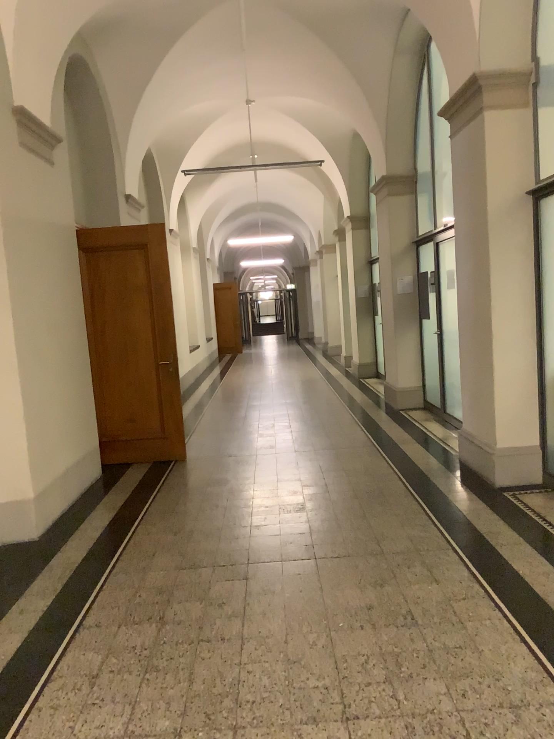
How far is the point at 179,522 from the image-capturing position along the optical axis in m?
4.34

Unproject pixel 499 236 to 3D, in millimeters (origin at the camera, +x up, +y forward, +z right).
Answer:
(970, 4566, 1642)

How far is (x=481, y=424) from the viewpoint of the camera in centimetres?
480

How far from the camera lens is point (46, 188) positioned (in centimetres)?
491

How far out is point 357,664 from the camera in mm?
2529

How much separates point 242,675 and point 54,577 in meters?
1.57

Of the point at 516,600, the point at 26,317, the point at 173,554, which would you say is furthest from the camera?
the point at 26,317

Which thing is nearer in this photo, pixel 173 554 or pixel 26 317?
pixel 173 554

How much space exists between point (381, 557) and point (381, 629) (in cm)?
79

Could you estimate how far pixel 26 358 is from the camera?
4.25 meters

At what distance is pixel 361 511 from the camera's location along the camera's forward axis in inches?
170

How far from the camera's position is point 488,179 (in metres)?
4.55

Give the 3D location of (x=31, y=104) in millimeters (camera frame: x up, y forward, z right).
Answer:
(1978, 4617, -1851)

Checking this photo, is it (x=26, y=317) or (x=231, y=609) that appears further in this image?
(x=26, y=317)

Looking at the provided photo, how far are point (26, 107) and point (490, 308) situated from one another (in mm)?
3743

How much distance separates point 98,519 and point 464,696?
2994mm

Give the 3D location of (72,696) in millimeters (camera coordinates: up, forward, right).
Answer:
(-1313, 2459, -824)

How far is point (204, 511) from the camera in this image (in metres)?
4.54

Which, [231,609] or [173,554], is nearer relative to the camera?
[231,609]

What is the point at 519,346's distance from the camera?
4.64m

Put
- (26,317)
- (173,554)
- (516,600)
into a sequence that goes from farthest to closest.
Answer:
(26,317) → (173,554) → (516,600)

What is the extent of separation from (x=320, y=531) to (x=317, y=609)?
3.31 ft

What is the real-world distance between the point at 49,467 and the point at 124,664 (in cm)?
226
